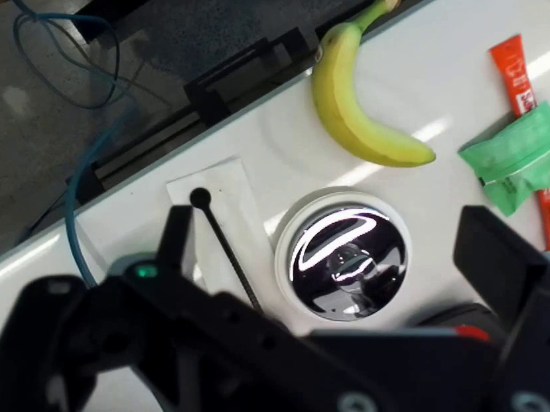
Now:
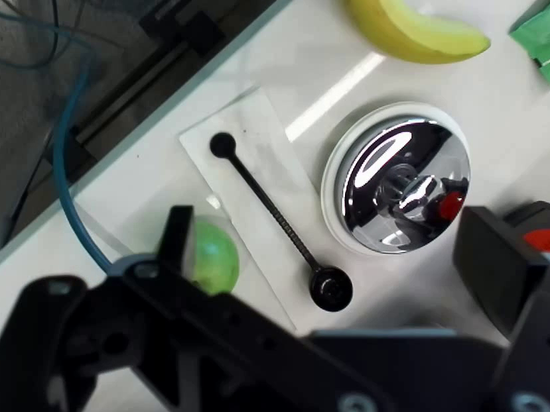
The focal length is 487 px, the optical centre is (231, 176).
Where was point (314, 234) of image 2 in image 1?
[265, 288]
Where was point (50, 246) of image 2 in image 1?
[50, 250]
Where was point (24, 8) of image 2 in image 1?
[93, 57]
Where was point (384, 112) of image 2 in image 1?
[339, 196]
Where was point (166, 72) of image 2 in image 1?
[178, 133]
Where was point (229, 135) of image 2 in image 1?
[207, 191]
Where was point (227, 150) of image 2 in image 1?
[203, 203]
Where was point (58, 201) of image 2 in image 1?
[63, 218]
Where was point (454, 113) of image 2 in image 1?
[404, 210]
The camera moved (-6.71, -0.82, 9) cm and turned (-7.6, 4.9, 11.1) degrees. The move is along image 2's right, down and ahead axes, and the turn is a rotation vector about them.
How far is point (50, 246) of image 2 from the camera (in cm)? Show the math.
Same point in image 1: (50, 250)
Lens distortion: small
Corrected for the turn = (50, 250) rotated by (7.6, -4.9, -11.1) degrees = (17, 225)
Parallax in x = 17 - 50 = -33 px
Pixels from centre = 17 - 231 = -214 px
Depth = (focal length · move right - pixels from centre · move ahead) / parallax = (487 · (-6.71) - (-214) · 9) / (-33) = (-3267.77 - (-1926)) / (-33) = -1341.77 / (-33) = 40.7 cm
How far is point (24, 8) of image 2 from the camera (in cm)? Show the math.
Same point in image 1: (93, 57)
Lens distortion: small
Corrected for the turn = (93, 57) rotated by (7.6, -4.9, -11.1) degrees = (12, 17)
Parallax in x = 12 - 24 = -12 px
Pixels from centre = 12 - 231 = -219 px
Depth = (focal length · move right - pixels from centre · move ahead) / parallax = (487 · (-6.71) - (-219) · 9) / (-12) = (-3267.77 - (-1971)) / (-12) = -1296.77 / (-12) = 108.1 cm
